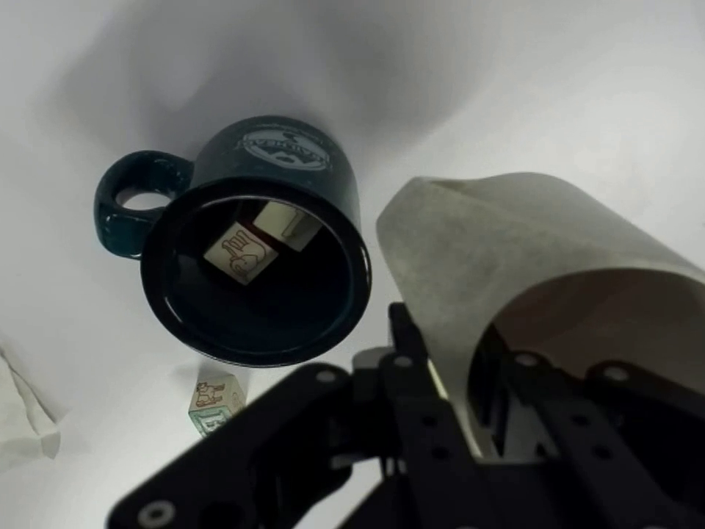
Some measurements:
> Say which is more distant from the camera: the point at (287, 57) or the point at (65, 349). Tell me briefly.
It would be the point at (65, 349).
> From where the camera stands, is the point at (9, 190) or the pale badge seen at (287, 150) closer? Tell me briefly.
Should be the pale badge seen at (287, 150).
> Depth estimate for the point at (105, 254), please. Tell me briefly.
Maybe 34.1 cm.
> Answer this for the image: the point at (147, 373) closer to the camera than the point at (51, 474)? (yes/no)
yes
